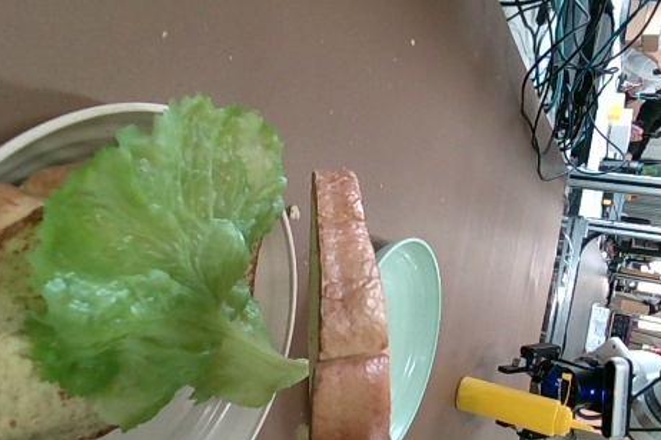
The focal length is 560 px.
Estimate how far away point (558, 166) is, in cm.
121.9
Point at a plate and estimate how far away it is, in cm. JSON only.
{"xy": [411, 276], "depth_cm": 52.1}
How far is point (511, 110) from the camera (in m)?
0.792
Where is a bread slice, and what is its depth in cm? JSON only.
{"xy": [349, 359], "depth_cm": 13.0}
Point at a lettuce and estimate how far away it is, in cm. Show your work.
Pixel: (149, 233)
Endpoints: (32, 276), (251, 253)
Size in the image = sqrt((251 - 32)^2 + (276 - 253)^2) = 220 px
Actual size ≈ 7.3 cm
Depth = focal length * actual size / size in the image = 560 * 7.3 / 220 = 18.6 cm
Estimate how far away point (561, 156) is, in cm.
123.6
